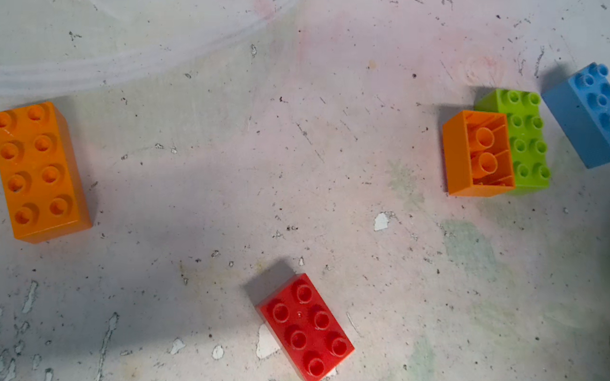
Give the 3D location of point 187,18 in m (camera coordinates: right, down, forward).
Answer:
(-0.079, -0.105, 0.213)

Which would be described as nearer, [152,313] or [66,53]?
[152,313]

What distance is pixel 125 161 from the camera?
0.179 meters

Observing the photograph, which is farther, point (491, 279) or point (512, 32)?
point (512, 32)

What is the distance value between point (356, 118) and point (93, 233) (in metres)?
0.179

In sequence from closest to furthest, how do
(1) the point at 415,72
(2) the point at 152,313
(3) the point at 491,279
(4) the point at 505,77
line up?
(2) the point at 152,313 < (3) the point at 491,279 < (1) the point at 415,72 < (4) the point at 505,77

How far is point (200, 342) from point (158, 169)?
0.098 metres

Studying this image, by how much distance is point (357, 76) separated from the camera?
240 millimetres

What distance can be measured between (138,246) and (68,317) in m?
0.050

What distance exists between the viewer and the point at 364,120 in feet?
0.764

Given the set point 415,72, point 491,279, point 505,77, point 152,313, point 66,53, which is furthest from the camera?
point 505,77

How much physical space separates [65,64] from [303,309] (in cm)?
19.6

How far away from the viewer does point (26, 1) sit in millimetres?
185

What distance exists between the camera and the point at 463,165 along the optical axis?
8.78 inches

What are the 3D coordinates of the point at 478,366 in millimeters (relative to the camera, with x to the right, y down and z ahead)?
(109, 106, 214)

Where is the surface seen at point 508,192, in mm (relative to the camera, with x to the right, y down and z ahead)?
(133, 3, 238)

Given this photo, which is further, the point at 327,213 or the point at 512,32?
the point at 512,32

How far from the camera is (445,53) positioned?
0.267 m

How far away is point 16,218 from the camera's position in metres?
0.138

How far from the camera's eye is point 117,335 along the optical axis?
6.12 inches

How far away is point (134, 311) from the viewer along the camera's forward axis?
0.161 m

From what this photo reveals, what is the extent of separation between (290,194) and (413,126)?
0.335 ft

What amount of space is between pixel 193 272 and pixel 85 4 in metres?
0.172
